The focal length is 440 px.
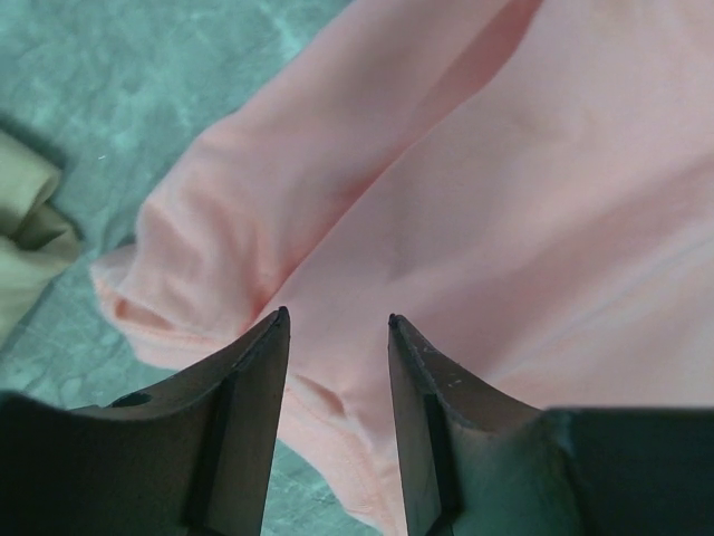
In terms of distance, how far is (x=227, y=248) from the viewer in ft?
0.512

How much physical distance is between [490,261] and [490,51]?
0.244 feet

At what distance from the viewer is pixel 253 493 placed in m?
0.102

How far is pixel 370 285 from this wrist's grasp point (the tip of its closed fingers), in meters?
0.028

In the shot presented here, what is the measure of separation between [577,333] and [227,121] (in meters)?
0.168

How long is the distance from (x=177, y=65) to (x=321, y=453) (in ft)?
0.627

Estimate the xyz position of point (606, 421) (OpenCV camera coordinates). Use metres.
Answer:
(0.019, 0.011, 0.033)

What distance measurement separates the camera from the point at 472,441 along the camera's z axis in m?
0.046

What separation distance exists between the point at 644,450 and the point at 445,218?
0.135 metres

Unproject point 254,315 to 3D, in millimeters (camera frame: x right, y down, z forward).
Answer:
(-39, 17, 171)

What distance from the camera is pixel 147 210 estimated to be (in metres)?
0.156

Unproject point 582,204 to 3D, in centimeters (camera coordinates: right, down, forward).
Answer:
(8.5, -2.5, 16.2)

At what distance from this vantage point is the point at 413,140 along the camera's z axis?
6.13 inches

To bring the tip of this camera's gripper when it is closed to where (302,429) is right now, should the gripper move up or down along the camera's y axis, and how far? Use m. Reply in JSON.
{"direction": "down", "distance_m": 0.063}

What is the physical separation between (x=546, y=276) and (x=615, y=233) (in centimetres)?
2.9

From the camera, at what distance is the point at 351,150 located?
0.158 metres

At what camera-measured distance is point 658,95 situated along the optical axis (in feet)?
0.461

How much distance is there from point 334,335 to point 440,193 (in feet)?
0.231

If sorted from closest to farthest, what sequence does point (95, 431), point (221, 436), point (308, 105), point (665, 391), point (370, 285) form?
point (95, 431), point (221, 436), point (308, 105), point (370, 285), point (665, 391)

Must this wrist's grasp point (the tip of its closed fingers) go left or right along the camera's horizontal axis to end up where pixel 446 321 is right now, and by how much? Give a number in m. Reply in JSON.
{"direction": "right", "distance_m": 0.043}

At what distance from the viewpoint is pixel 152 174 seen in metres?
0.164

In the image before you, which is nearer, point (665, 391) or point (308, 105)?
point (308, 105)

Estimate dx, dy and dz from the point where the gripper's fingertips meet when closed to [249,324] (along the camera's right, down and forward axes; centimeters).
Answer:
(-3.5, 0.3, 2.0)

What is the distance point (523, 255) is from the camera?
0.169m

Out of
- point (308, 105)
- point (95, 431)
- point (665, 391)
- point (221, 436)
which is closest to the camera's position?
point (95, 431)

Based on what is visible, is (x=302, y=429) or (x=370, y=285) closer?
(x=370, y=285)

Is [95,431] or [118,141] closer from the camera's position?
[95,431]
